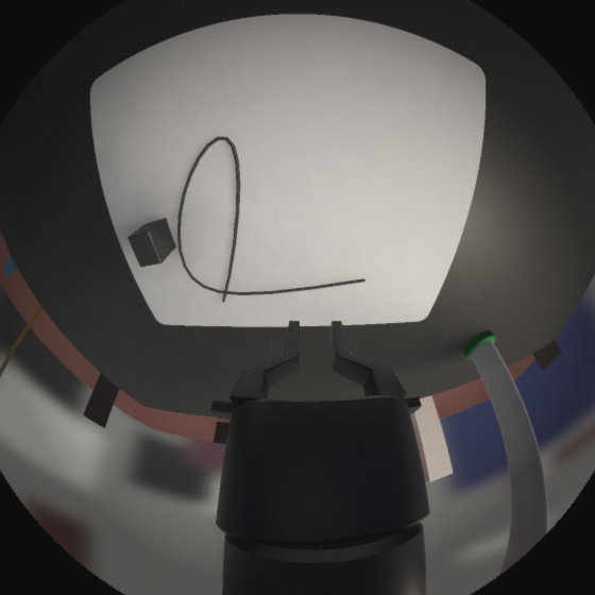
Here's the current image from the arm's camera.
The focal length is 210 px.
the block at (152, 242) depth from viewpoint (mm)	176
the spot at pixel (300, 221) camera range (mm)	210
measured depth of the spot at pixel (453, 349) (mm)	381
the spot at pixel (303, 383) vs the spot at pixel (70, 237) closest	spot at pixel (70, 237)
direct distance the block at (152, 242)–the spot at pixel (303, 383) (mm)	384
